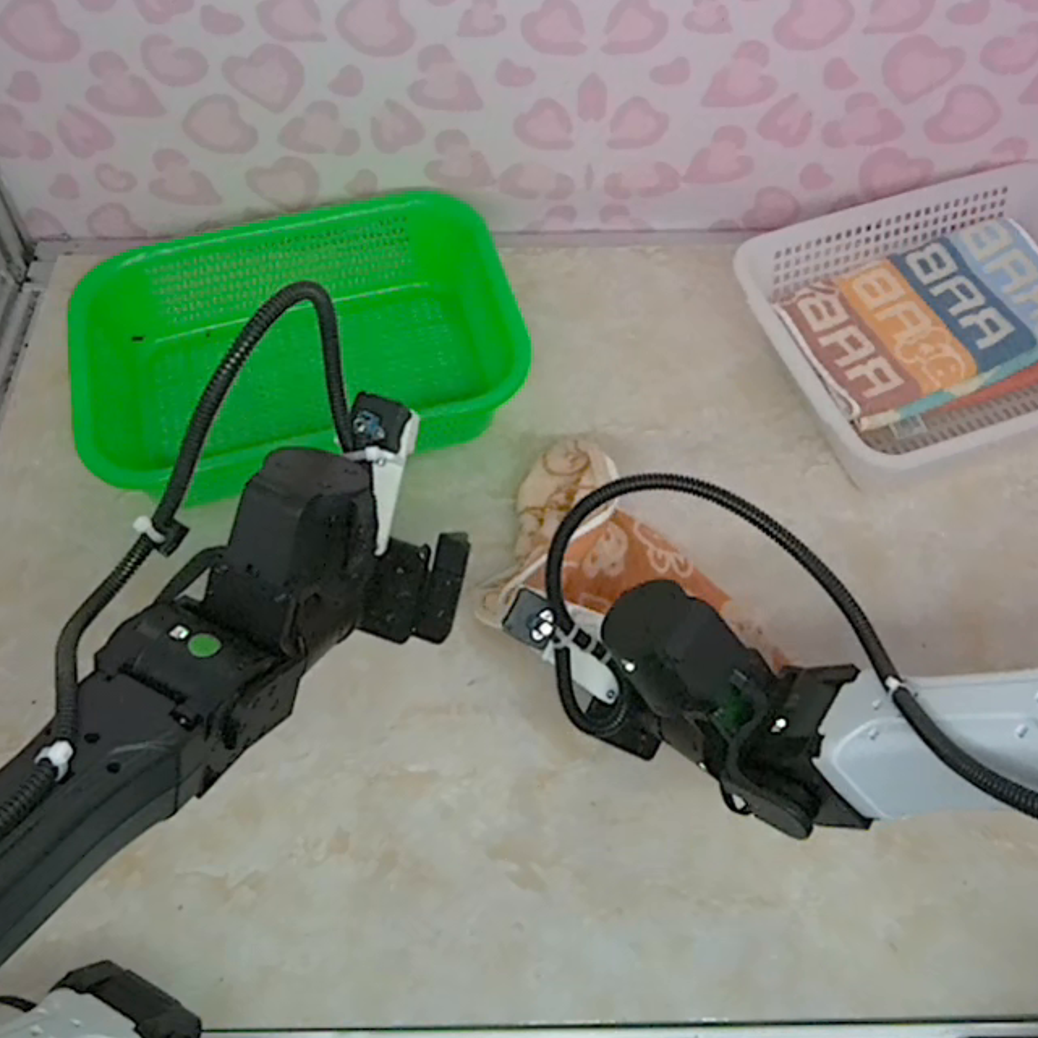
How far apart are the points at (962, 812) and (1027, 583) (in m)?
0.451
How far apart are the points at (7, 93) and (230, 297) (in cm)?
27.9
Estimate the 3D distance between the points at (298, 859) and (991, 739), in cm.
51.2
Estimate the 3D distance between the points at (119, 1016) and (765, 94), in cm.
88.6
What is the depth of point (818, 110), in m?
1.154
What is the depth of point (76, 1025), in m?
0.622
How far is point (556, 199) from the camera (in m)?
1.233
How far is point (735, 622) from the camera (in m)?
0.939
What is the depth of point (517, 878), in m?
0.842
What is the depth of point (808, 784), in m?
0.648
